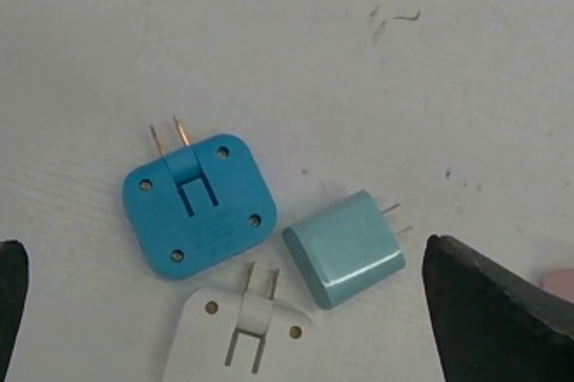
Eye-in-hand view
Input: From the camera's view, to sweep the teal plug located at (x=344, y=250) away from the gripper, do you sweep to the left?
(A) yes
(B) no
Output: B
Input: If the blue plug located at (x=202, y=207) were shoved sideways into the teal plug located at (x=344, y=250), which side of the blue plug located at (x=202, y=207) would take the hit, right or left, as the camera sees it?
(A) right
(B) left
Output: A
